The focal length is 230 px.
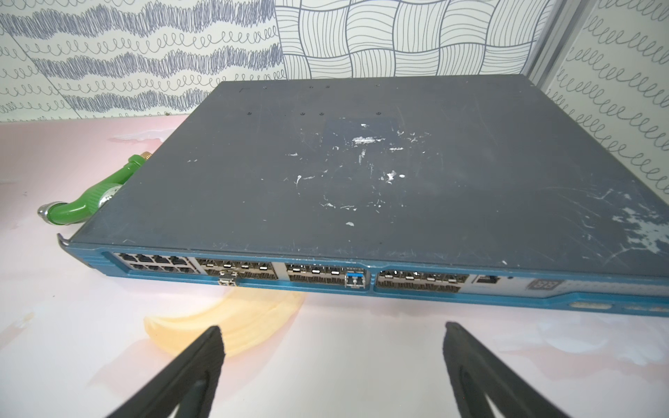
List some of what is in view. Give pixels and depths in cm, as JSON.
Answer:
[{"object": "green connector", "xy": [98, 196], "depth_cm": 23.3}, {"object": "flat dark grey network switch", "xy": [361, 173], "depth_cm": 21.4}]

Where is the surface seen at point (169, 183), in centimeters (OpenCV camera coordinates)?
(-15.2, -1.8, 21.9)

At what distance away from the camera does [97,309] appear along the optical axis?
0.621ft

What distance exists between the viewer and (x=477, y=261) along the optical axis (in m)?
0.15

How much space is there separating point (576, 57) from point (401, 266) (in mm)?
415

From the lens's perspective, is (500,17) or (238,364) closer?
(238,364)

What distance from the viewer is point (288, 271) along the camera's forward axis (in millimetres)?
176

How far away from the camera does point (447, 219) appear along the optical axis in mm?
175

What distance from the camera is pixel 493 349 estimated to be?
0.16 meters

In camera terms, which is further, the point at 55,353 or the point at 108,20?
the point at 108,20

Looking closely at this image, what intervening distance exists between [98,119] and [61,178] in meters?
0.18

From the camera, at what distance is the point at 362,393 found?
14.6 cm

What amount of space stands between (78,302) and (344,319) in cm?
22.0

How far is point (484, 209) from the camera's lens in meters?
0.18

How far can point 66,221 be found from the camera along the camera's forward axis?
23.8cm

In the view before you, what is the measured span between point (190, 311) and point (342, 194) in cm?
14.9

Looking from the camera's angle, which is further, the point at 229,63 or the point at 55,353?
the point at 229,63

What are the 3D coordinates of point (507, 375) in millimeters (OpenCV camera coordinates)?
(50, 46, 67)
